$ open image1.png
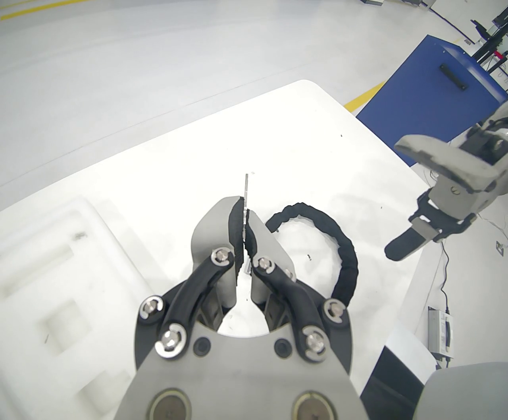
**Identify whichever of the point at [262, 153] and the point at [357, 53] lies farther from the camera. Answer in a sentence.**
Comparing how far the point at [262, 153] and the point at [357, 53] are from the camera, the farther is the point at [357, 53].

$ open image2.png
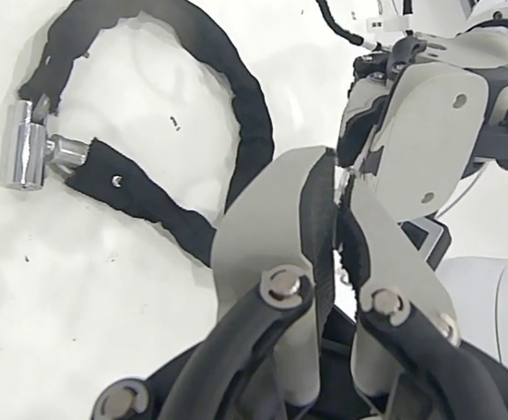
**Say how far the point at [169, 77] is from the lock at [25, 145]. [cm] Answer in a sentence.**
In the real scene, the point at [169, 77] and the lock at [25, 145] are separated by 13.4 centimetres, point to point.

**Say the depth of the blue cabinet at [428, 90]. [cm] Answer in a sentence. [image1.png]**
The camera is separated from the blue cabinet at [428, 90] by 75.3 centimetres.

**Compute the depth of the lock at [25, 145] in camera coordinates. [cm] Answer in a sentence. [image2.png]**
The distance between the camera and the lock at [25, 145] comes out to 26.0 centimetres.

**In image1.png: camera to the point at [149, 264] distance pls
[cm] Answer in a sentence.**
The distance between the camera and the point at [149, 264] comes out to 29.0 centimetres.

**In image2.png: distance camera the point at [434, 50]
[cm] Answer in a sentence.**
Seen from the camera, the point at [434, 50] lies at a depth of 19.5 centimetres.

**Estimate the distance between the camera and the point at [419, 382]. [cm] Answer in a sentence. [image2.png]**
The distance from the camera to the point at [419, 382] is 7.5 centimetres.

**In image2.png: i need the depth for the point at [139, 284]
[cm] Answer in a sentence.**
Measured from the camera, the point at [139, 284] is 31.6 centimetres away.

